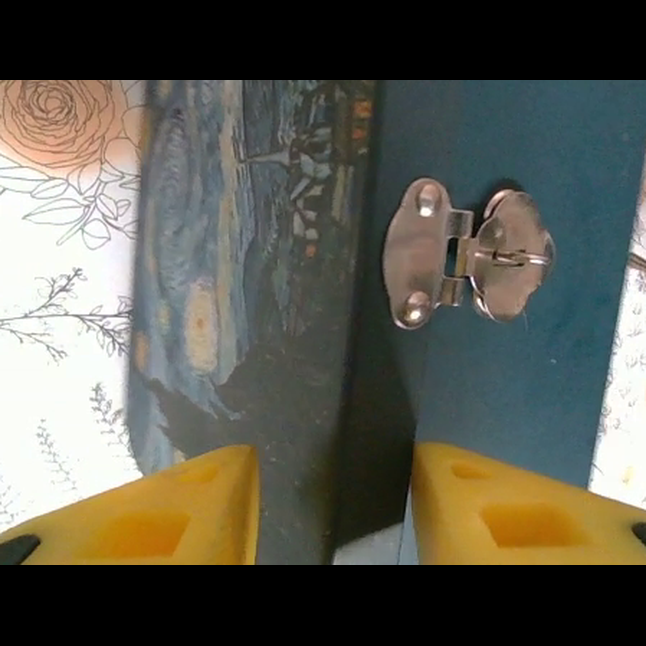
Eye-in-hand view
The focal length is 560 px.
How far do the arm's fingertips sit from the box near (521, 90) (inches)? 2.9 inches
